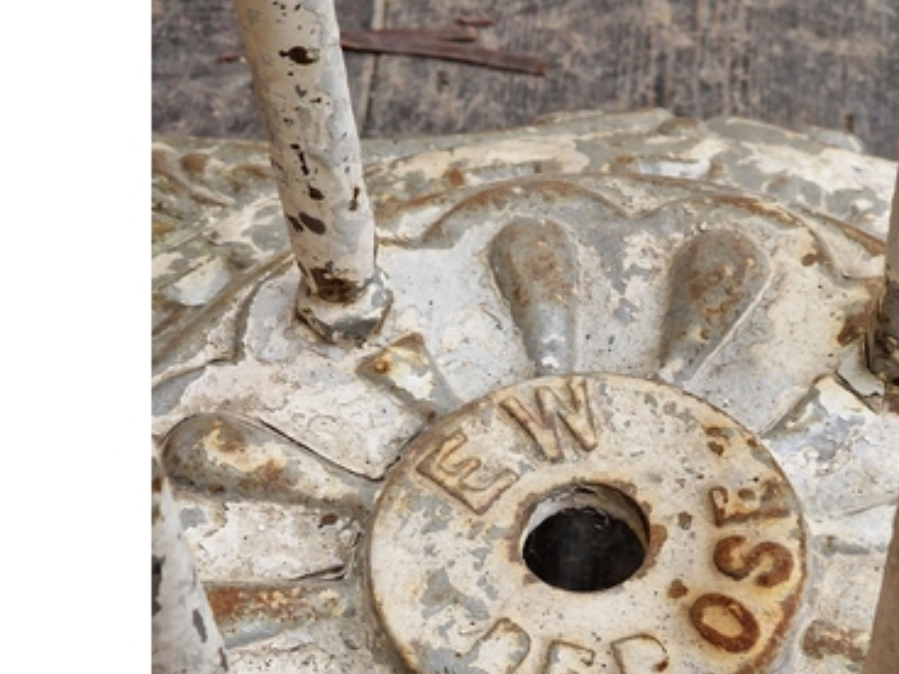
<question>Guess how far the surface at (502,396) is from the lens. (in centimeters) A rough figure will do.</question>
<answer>Close to 52 centimeters.</answer>
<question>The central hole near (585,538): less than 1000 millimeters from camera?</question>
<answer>Yes</answer>
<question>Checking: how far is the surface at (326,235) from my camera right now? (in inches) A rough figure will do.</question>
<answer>Its depth is about 21 inches.</answer>
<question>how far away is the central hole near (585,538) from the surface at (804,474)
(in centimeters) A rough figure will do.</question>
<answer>11 centimeters</answer>
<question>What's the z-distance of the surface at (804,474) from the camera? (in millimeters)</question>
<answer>Roughly 523 millimeters from the viewpoint.</answer>
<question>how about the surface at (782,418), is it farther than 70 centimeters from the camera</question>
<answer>No</answer>
